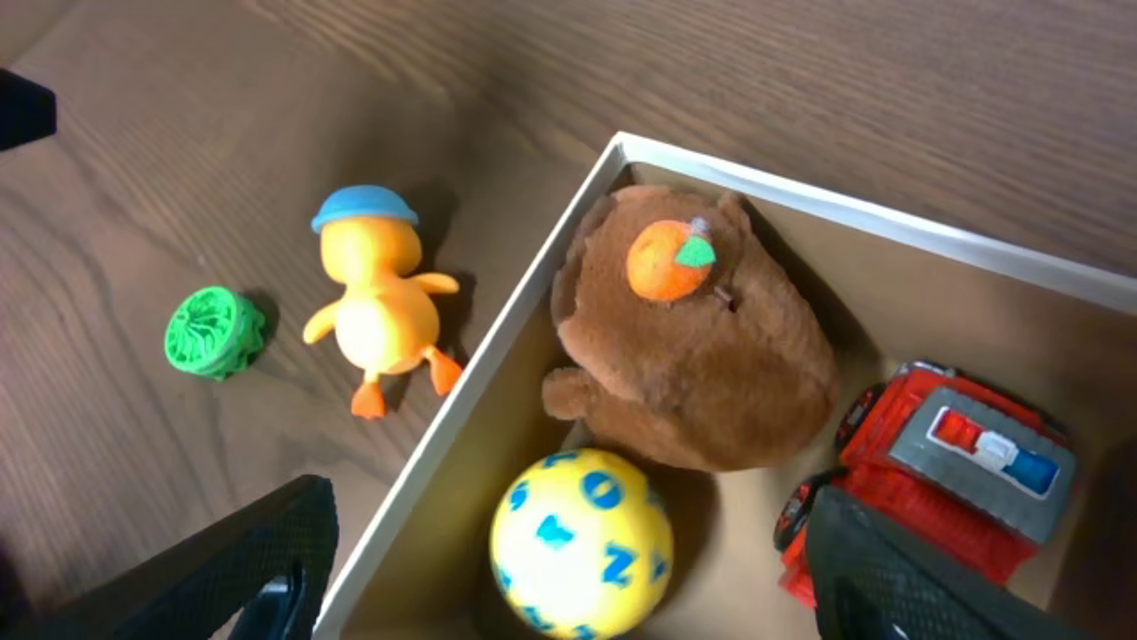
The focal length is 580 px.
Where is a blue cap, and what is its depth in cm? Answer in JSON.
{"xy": [361, 201], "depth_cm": 29.3}
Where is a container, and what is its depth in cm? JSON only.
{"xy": [921, 290], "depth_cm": 17.6}
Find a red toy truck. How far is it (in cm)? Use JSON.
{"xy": [953, 454], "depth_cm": 16.3}
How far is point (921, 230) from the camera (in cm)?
15.6
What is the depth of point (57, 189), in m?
0.466
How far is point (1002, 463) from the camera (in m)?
0.158
